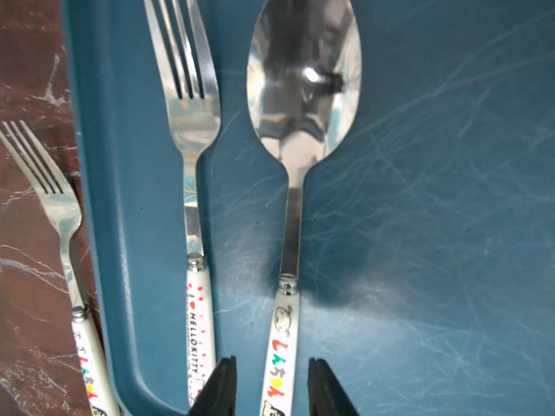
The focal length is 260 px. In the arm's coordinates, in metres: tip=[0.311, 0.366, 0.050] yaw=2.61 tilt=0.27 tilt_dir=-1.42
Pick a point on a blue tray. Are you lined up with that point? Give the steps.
Blue tray: pixel (471, 271)
Going straight down, the gripper lands at: (279, 339)
Error right in the image ≈ 0.074 m
Error up in the image ≈ 0.033 m
Image right, in the arm's axes = (cos(yaw), sin(yaw)) = (cos(2.61), sin(2.61)) = (-0.862, 0.507)
Image up, in the arm's axes = (-sin(yaw), cos(yaw)) = (-0.507, -0.862)
Move = error right * image right + error up * image up = 0.074 * (-0.862, 0.507) + 0.033 * (-0.507, -0.862) = (-0.081, 0.009) m
Target = tip + move = (0.311, 0.366) + (-0.081, 0.009) = (0.230, 0.375) m
Distance to move = sqrt((-0.081)^2 + 0.009^2) = 0.081 m
Lined up (within 0.02 m)? 0.081 >= 0.02, so no
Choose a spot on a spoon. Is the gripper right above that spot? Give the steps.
Spoon: pixel (303, 73)
Going straight down, the gripper lands at: (279, 339)
Error right in the image ≈ 0.008 m
Error up in the image ≈ 0.095 m
Image right, in the arm's axes = (cos(yaw), sin(yaw)) = (cos(2.61), sin(2.61)) = (-0.862, 0.507)
Image up, in the arm's axes = (-sin(yaw), cos(yaw)) = (-0.507, -0.862)
Move = error right * image right + error up * image up = 0.008 * (-0.862, 0.507) + 0.095 * (-0.507, -0.862) = (-0.055, -0.078) m
Target = tip + move = (0.311, 0.366) + (-0.055, -0.078) = (0.256, 0.288) m
Distance to move = sqrt((-0.055)^2 + (-0.078)^2) = 0.095 m
Lined up (within 0.02 m)? 0.095 >= 0.02, so no
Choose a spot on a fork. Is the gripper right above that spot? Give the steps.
Fork: pixel (55, 195)
Going straight down, the gripper lands at: (279, 339)
Error right in the image ≈ -0.119 m
Error up in the image ≈ 0.054 m
Image right, in the arm's axes = (cos(yaw), sin(yaw)) = (cos(2.61), sin(2.61)) = (-0.862, 0.507)
Image up, in the arm's axes = (-sin(yaw), cos(yaw)) = (-0.507, -0.862)
Move = error right * image right + error up * image up = -0.119 * (-0.862, 0.507) + 0.054 * (-0.507, -0.862) = (0.075, -0.107) m
Target = tip + move = (0.311, 0.366) + (0.075, -0.107) = (0.386, 0.259) m
Distance to move = sqrt(0.075^2 + (-0.107)^2) = 0.131 m
Lined up (within 0.02 m)? 0.131 >= 0.02, so no
